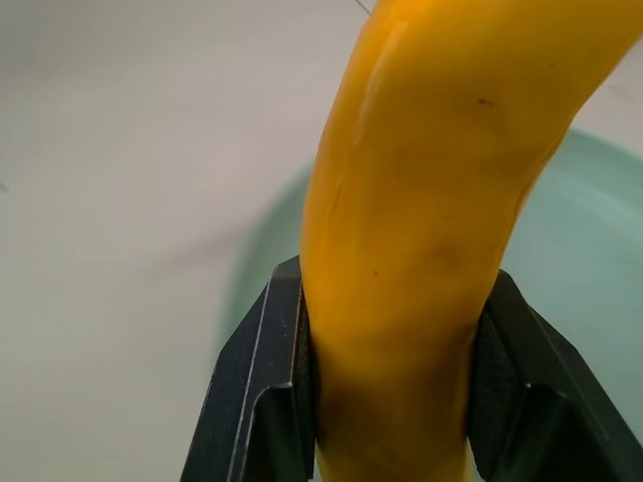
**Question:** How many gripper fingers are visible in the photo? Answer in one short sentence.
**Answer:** There are two gripper fingers visible.

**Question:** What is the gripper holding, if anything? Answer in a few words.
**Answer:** a yellow, banana-shaped object

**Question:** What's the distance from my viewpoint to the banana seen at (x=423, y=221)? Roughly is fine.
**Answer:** About 6cm.

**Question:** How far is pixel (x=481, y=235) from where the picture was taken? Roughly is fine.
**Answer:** It's about 6cm away.

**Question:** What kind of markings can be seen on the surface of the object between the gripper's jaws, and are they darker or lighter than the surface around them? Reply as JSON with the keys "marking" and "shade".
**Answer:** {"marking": "small specks", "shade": "darker"}

